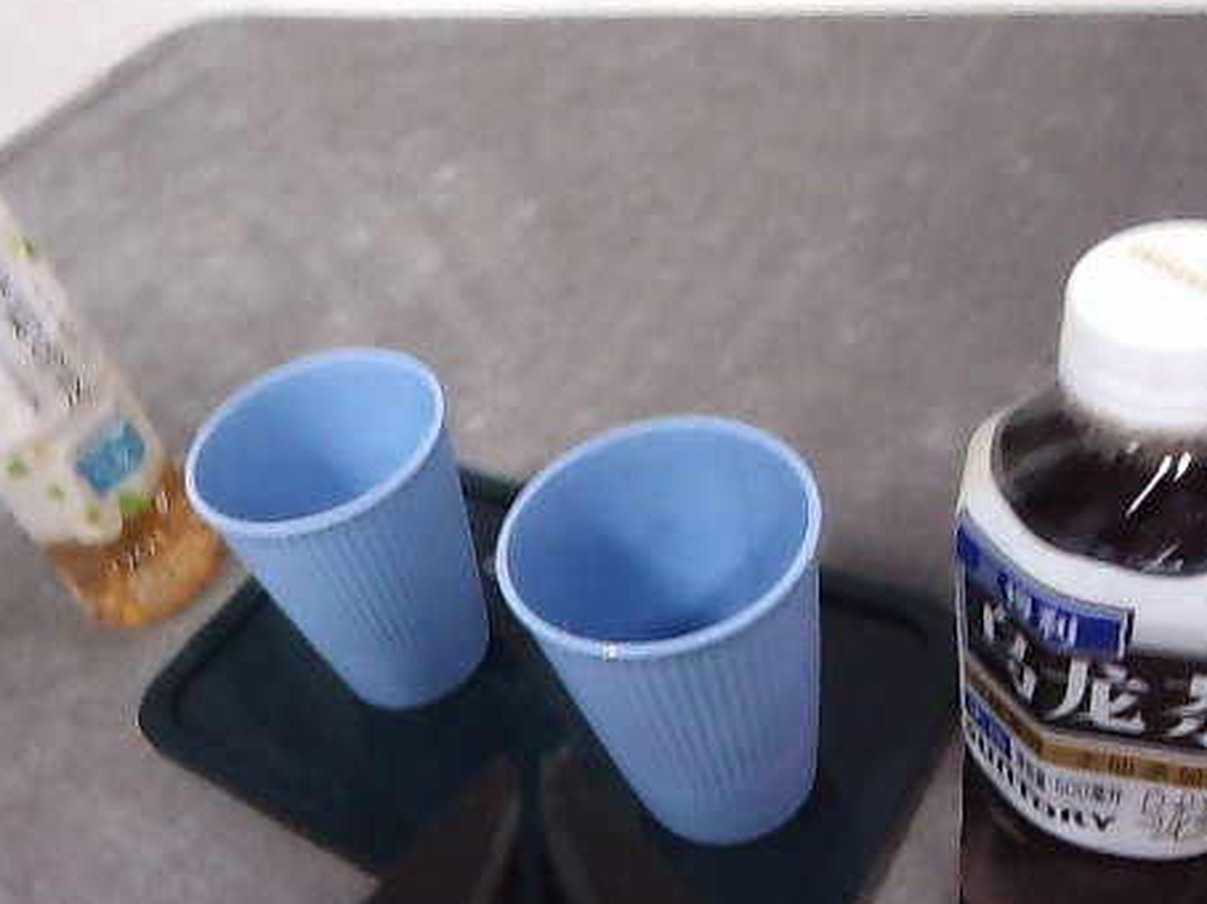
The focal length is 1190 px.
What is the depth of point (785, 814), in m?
0.344
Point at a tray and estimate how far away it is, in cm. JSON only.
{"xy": [245, 705], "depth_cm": 43.5}
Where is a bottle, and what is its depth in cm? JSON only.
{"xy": [1155, 514], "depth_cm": 18.4}
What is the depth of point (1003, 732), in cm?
22.7
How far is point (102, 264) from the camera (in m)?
0.721
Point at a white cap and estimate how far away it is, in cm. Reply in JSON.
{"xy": [1179, 307], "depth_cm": 17.3}
